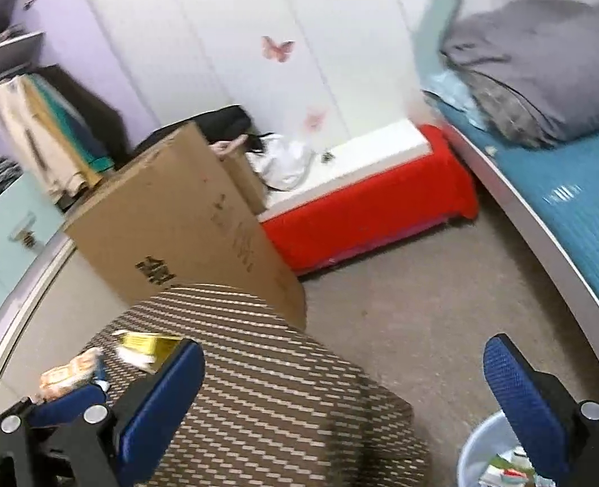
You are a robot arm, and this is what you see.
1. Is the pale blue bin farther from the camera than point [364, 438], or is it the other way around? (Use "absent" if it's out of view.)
pale blue bin
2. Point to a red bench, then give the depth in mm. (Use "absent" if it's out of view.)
[371, 210], 1251 mm
